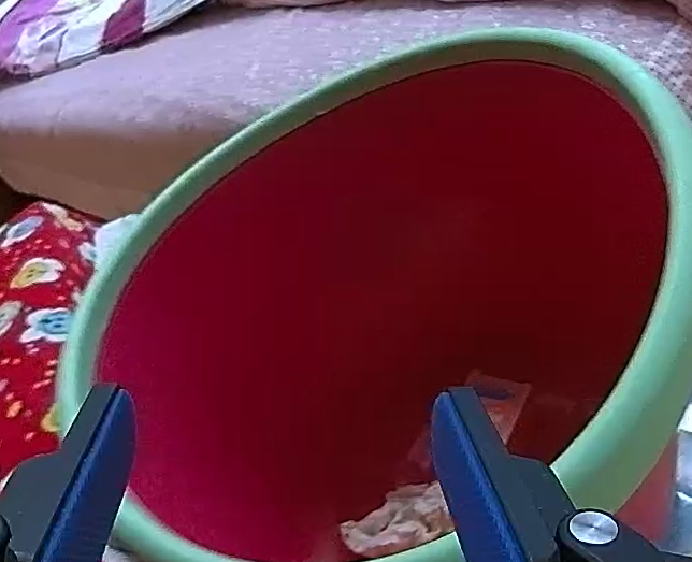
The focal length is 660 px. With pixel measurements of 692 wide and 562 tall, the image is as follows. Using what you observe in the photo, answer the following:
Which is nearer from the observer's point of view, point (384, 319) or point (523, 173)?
point (523, 173)

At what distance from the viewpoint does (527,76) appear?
258 mm

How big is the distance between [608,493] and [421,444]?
271 mm

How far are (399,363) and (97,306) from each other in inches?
7.61

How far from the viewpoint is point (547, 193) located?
0.963ft

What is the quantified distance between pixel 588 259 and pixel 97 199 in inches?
46.11

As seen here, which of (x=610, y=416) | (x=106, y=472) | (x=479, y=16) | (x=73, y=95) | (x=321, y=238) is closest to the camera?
(x=106, y=472)

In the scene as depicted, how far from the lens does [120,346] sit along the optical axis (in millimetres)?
270

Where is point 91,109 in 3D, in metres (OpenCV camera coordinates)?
(-0.421, -0.283, 1.023)

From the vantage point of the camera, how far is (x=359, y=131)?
1.042 ft

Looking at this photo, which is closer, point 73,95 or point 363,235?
point 363,235

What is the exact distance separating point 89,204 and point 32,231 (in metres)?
0.98

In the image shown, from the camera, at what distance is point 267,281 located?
33.9 cm

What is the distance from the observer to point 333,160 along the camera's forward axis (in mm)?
325

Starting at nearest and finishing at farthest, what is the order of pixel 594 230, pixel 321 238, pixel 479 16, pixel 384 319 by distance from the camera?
pixel 594 230, pixel 321 238, pixel 384 319, pixel 479 16

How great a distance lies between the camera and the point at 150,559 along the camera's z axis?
179 mm

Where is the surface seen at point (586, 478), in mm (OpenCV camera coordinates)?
(56, 47, 144)

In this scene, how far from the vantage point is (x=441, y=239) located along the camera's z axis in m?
0.35

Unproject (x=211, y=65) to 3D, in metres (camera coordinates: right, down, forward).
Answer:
(-0.177, -0.286, 0.839)

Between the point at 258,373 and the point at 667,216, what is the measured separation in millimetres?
224

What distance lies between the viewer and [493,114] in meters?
0.28

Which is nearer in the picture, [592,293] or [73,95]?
[592,293]

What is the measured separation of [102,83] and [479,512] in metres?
1.13
